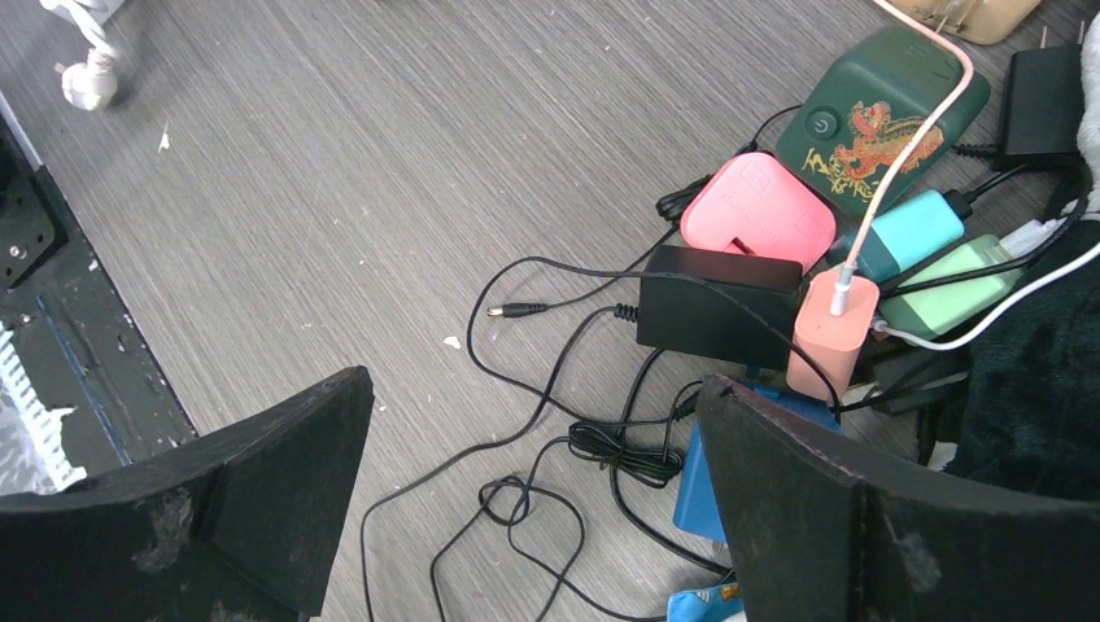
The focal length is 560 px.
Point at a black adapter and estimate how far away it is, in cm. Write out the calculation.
Position in the image: (1044, 93)
Edge pixels: (1034, 169), (1049, 48)
Apparent size = √((1049 − 1034)² + (169 − 48)²) = 122 px
Actual size ≈ 5.2 cm
Depth = focal length × actual size ÷ apparent size = 560 × 5.2 ÷ 122 = 23.9 cm
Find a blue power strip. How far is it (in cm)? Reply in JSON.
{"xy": [697, 518], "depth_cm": 24.2}
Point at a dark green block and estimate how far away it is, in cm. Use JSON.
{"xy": [884, 84], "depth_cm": 22.0}
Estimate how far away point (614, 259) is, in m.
0.319
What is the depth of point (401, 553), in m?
0.343
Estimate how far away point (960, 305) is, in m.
0.228
